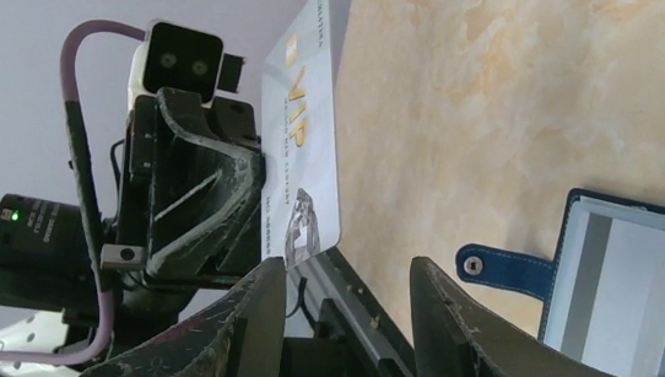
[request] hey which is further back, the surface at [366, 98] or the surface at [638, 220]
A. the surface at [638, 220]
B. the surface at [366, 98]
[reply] B
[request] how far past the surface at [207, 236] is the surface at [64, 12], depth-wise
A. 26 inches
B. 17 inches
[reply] B
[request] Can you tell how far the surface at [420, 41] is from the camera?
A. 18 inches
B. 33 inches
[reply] A
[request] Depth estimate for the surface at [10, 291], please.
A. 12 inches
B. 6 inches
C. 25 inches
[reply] A
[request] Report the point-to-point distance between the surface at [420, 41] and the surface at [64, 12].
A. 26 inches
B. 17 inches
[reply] B
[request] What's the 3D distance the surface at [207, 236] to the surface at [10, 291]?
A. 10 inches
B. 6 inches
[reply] B
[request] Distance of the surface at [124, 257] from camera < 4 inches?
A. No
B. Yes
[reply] A
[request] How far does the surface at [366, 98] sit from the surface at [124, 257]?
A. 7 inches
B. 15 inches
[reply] B
